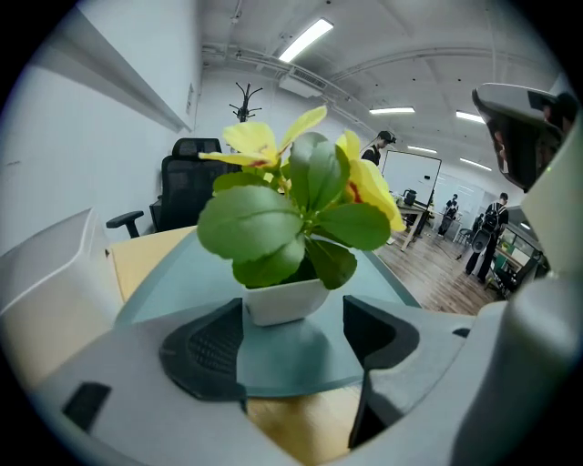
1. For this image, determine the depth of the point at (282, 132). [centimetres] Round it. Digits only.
327
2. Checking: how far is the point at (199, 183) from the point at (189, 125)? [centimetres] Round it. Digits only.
249
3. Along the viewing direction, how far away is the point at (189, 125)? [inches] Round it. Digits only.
76
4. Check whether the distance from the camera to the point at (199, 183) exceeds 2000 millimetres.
Nope.
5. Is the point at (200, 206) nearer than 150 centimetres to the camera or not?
Yep.
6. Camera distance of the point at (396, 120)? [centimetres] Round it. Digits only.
364
